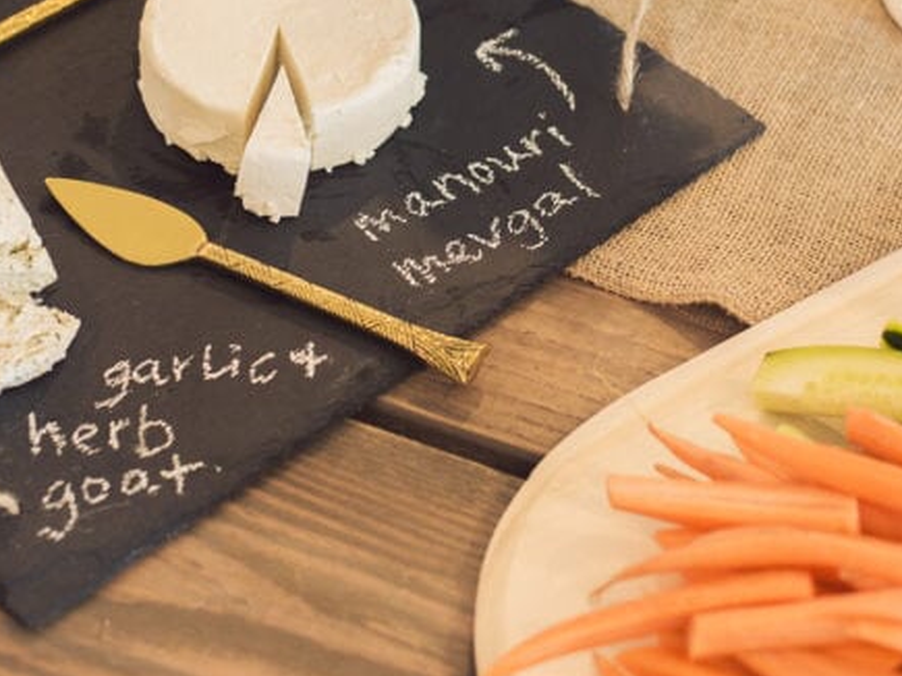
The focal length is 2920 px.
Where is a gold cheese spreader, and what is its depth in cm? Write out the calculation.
Location: (191, 243)
Edges: (48, 187), (475, 361)
Apparent size = √((475 − 48)² + (361 − 187)²) = 461 px
Actual size ≈ 14.4 cm
Depth = focal length × actual size ÷ apparent size = 2920 × 14.4 ÷ 461 = 91.2 cm
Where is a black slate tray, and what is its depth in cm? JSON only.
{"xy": [168, 328], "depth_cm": 88.9}
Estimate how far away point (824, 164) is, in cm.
97.0
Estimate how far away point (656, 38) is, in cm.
101.4
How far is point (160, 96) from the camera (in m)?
0.938
